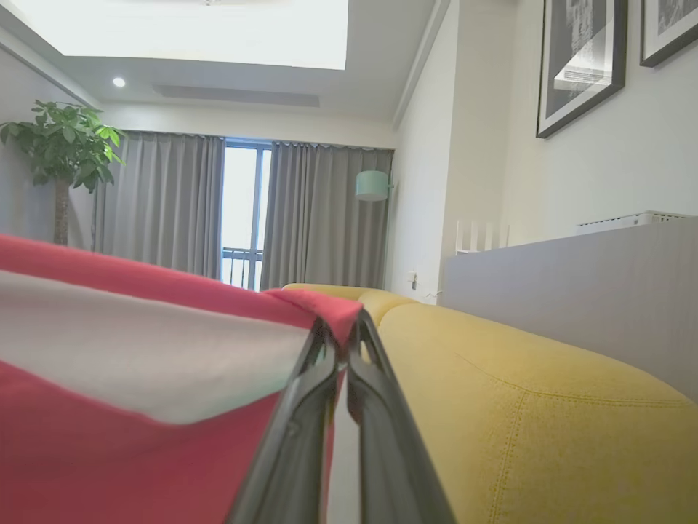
1. Tell me how far into the scene the point at (532, 175) sits, measured from the camera.
Options: 1.49 m | 0.72 m
1.49 m
2. Who is nearer to the camera, the point at (283, 76) or the point at (101, 114)?
Options: the point at (283, 76) | the point at (101, 114)
the point at (283, 76)
3. From the camera's viewpoint, is the point at (539, 145) closer in than the point at (330, 68)?
Options: No | Yes
Yes
